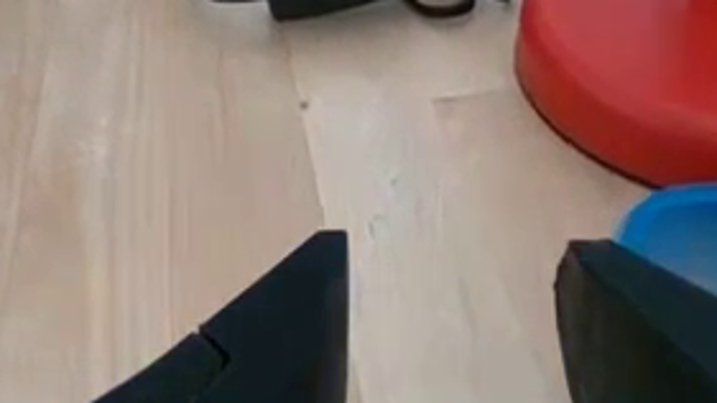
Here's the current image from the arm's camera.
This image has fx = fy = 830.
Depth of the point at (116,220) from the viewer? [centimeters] It's 25.8 cm away.
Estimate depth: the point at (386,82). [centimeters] 30.4 cm, roughly.
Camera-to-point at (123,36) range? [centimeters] It's 32.9 cm away.
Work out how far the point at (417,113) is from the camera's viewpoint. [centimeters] Close to 29.2 cm.
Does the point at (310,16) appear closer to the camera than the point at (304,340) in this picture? no
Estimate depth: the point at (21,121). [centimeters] The point at (21,121) sits about 29.3 cm away.
